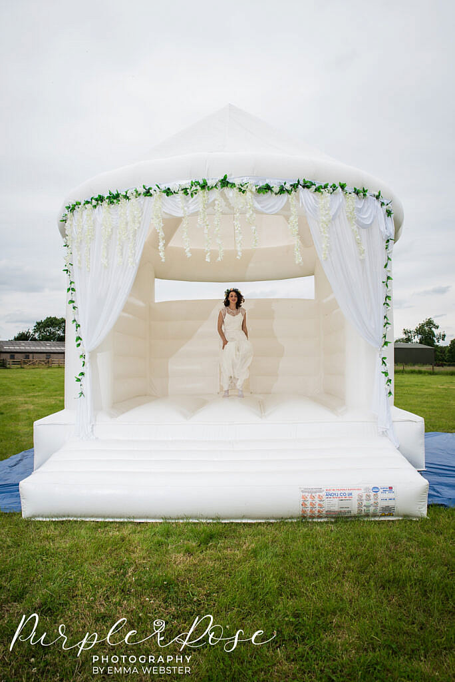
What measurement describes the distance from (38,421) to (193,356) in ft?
8.60

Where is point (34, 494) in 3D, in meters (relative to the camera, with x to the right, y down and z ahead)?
(-1.39, 1.10, 2.95)

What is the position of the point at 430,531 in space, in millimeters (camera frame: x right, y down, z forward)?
(1346, 1262, 2717)

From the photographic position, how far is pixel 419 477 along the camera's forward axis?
300cm

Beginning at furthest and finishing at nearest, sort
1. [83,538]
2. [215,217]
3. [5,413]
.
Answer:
1. [5,413]
2. [215,217]
3. [83,538]

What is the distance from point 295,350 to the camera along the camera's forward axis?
19.8 ft

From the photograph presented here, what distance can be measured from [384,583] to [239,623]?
32.1 inches

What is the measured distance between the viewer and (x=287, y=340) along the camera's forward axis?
19.9 ft

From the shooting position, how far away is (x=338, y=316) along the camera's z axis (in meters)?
4.81

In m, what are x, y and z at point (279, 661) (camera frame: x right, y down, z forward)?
(0.20, 1.24, 1.60)

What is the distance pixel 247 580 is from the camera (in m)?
2.11

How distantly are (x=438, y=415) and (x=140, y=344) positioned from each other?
5369 mm

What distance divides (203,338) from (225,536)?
3.73 metres

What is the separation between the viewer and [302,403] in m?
4.29

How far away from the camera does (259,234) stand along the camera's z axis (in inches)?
247

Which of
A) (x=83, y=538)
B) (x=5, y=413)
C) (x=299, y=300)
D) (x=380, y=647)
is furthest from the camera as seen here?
(x=5, y=413)

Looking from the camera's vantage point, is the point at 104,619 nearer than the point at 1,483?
Yes

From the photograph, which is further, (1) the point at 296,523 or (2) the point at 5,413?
(2) the point at 5,413

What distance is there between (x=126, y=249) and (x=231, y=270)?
2.82 meters

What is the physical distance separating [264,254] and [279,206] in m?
2.68

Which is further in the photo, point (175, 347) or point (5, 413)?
point (5, 413)

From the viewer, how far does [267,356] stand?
20.1ft

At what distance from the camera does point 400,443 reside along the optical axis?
3834 mm
